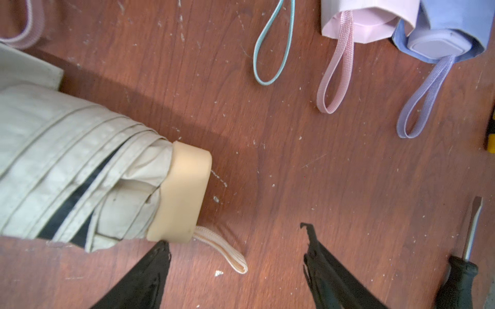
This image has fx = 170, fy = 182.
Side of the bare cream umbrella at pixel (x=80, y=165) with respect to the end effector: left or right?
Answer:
left
